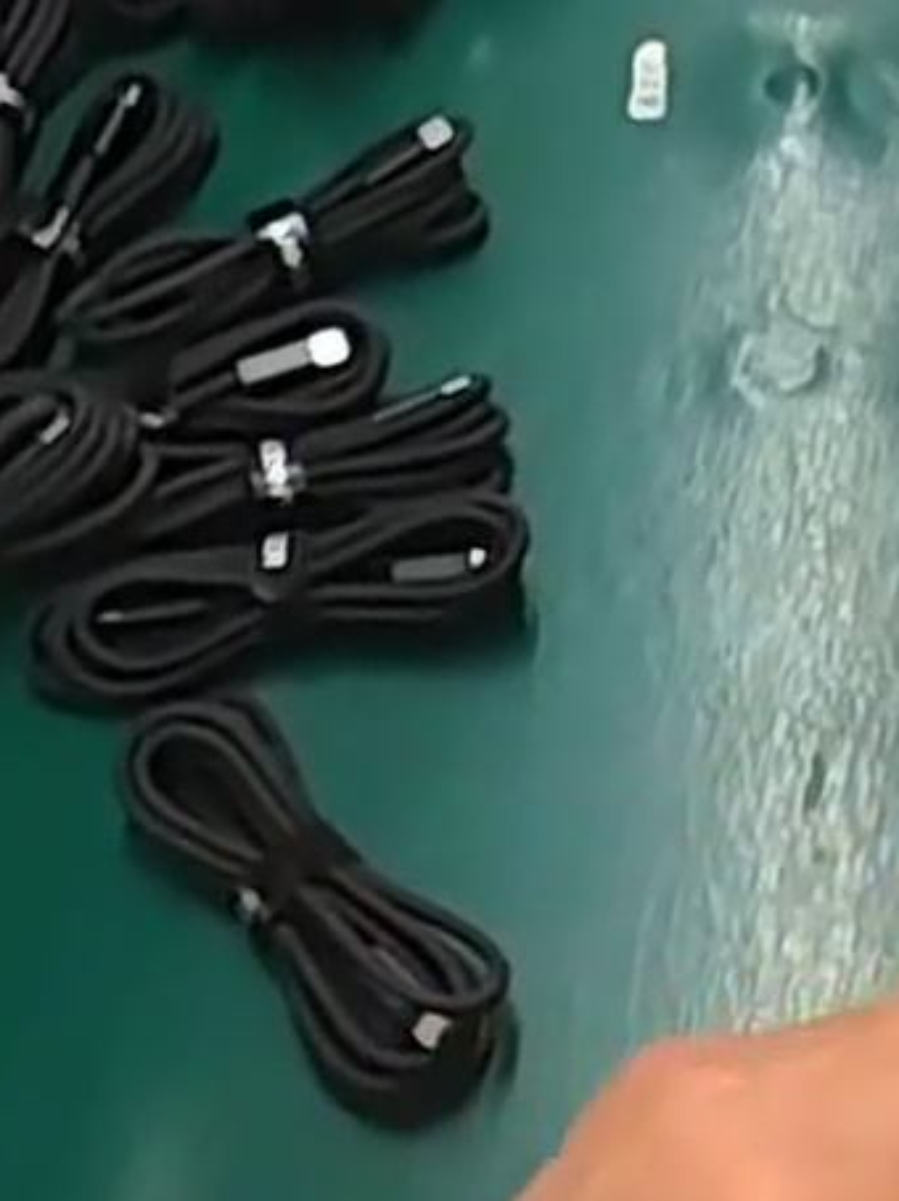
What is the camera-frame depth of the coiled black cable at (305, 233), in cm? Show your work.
Opposite edges: (57, 323), (469, 143)
Real size across the line of sight ≈ 11.5 cm
Size in pixels = √((469 − 57)² + (323 − 143)²) = 450 px
Focal length ≈ 2120 px
Distance from the camera = focal length × real size ÷ size in pixels = 2120 × 11.5 ÷ 450 = 54.2 cm
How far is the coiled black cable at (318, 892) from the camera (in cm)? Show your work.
Opposite edges: (134, 728), (477, 1081)
Real size across the line of sight ≈ 10.5 cm
Size in pixels = √((477 − 134)² + (1081 − 728)²) = 492 px
Distance from the camera = focal length × real size ÷ size in pixels = 2120 × 10.5 ÷ 492 = 45.2 cm
